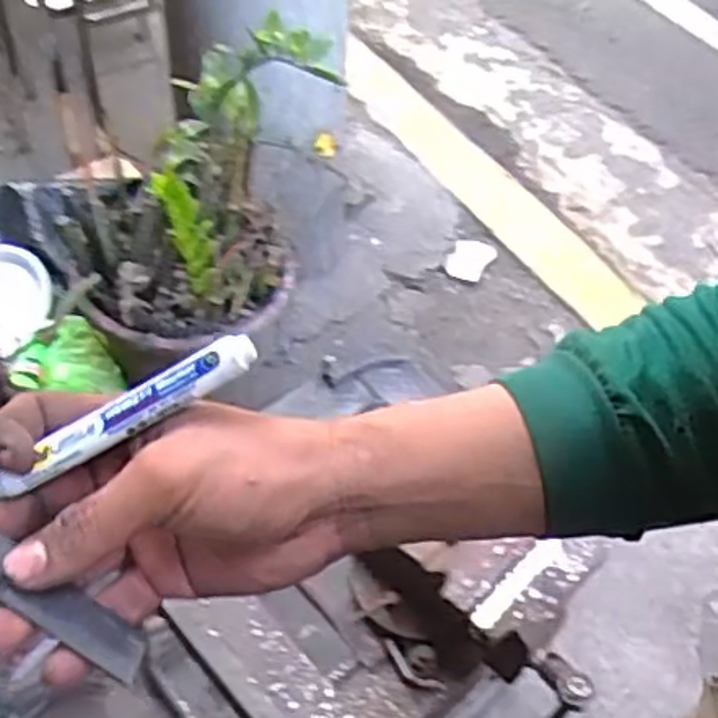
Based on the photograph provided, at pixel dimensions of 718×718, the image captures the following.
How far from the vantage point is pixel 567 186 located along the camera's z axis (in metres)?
2.352

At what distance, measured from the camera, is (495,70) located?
2579mm

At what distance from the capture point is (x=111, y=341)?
4.999ft

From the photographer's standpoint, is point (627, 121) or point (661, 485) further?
point (627, 121)

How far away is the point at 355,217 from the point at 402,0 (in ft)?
3.504

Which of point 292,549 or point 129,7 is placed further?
point 129,7

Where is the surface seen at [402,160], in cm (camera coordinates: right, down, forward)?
(10.5, -47.8, 225.6)

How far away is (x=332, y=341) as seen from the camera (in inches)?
74.93

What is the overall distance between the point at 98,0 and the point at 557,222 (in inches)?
44.39

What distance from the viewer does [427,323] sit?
6.480 ft

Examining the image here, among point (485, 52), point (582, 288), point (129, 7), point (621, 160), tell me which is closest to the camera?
point (129, 7)

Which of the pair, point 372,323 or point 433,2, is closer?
point 372,323

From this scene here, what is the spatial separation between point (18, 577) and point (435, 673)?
0.706 metres

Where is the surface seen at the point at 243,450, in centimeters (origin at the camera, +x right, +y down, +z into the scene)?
(-4.4, 3.4, 34.9)

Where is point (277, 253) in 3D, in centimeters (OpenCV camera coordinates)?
(-13.8, -17.9, 157.4)

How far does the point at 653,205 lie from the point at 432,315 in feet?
2.308

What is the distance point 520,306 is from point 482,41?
1.006 meters

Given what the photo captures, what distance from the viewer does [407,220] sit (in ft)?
6.892

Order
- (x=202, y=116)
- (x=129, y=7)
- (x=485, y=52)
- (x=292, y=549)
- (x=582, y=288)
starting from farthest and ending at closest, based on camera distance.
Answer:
1. (x=485, y=52)
2. (x=582, y=288)
3. (x=129, y=7)
4. (x=202, y=116)
5. (x=292, y=549)

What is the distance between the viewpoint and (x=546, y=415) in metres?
0.386

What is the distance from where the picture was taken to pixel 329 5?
1409 millimetres

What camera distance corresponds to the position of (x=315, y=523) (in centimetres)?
36.4

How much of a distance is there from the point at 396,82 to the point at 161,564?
7.426 ft
